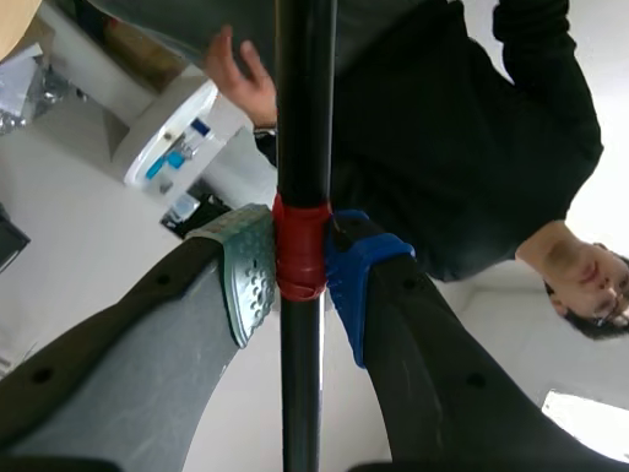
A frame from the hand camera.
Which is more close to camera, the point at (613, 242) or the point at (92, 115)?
The point at (613, 242).

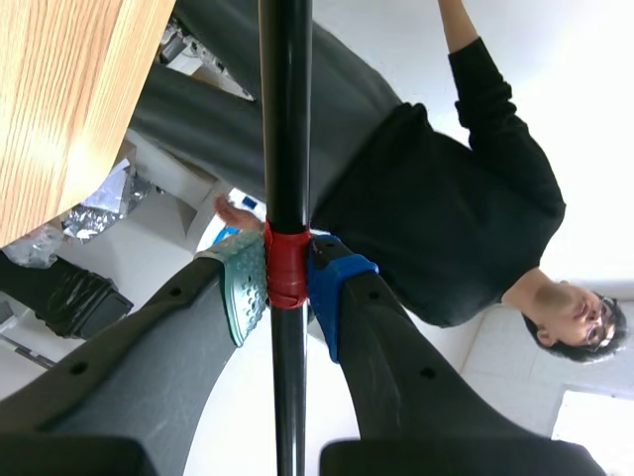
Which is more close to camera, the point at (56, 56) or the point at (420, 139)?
The point at (56, 56).

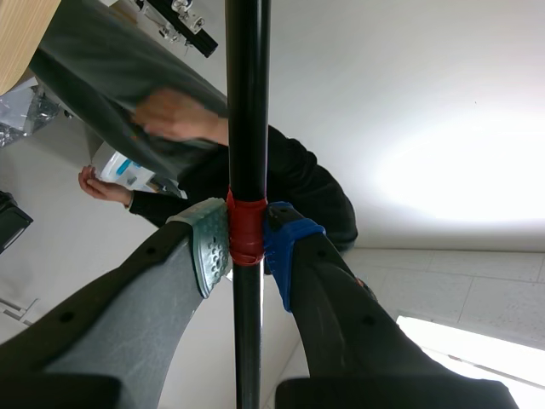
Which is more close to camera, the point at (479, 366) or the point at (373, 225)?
The point at (479, 366).

